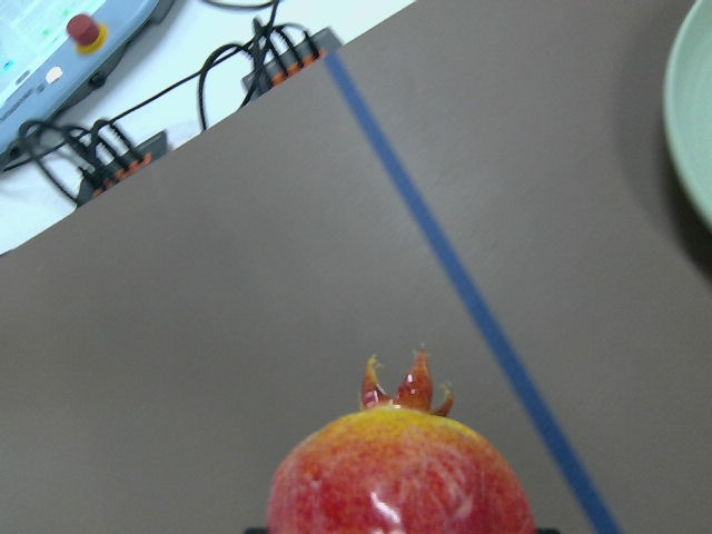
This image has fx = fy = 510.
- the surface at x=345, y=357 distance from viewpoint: 0.278 m
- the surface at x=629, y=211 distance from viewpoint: 0.256 m
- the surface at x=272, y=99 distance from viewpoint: 0.344 m
